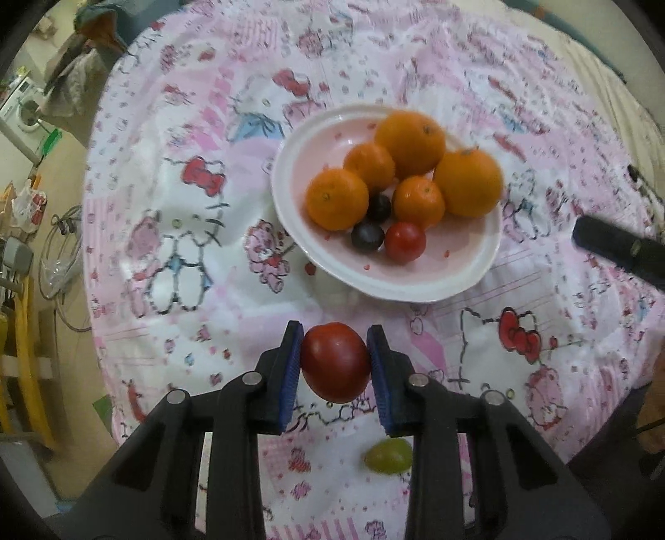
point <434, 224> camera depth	7 inches
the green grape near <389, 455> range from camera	5 inches
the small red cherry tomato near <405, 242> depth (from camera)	7 inches
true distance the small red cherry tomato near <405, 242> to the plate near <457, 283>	2 inches
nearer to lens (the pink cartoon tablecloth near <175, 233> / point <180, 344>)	Point <180, 344>
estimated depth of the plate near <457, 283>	7 inches
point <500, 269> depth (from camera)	7 inches
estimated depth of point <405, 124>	7 inches
